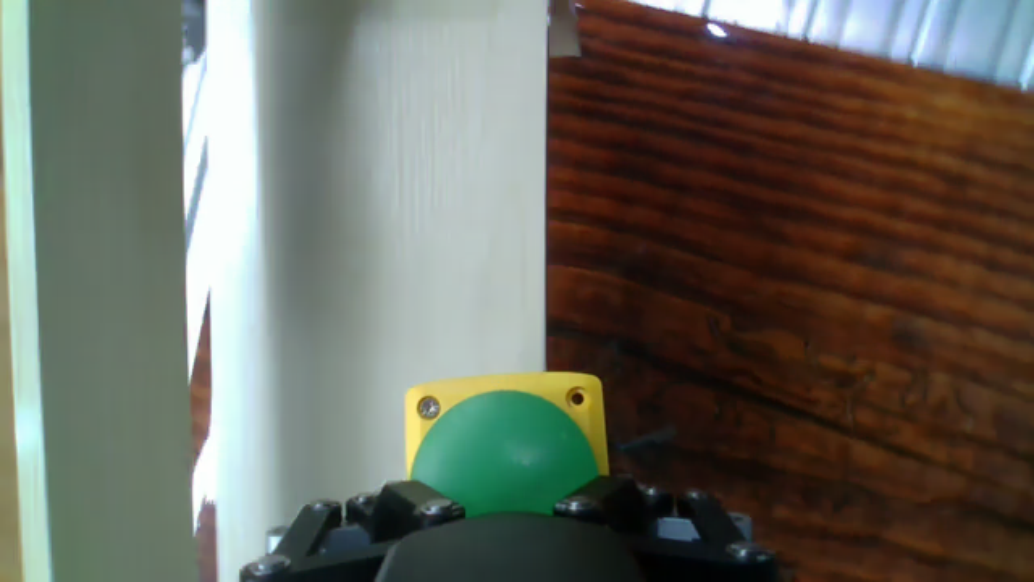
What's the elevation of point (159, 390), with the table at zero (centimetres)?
32.9 centimetres

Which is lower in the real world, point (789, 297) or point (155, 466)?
Point (789, 297)

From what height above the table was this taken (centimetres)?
60.6 centimetres

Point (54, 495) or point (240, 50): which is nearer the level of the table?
Point (240, 50)

